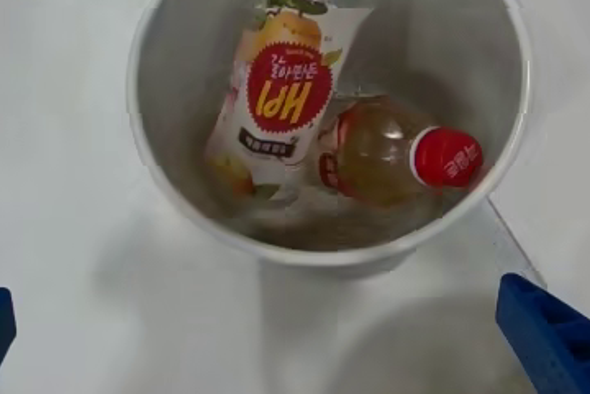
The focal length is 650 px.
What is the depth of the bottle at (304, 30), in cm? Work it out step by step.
Actual size ≈ 5.9 cm
Edge pixels: (254, 9), (348, 48)
Apparent size = √((348 - 254)² + (48 - 9)²) = 102 px
Depth = focal length · actual size / apparent size = 650 · 5.9 / 102 = 37.6 cm
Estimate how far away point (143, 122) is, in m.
0.349
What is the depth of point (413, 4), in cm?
40.8
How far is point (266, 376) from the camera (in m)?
0.486
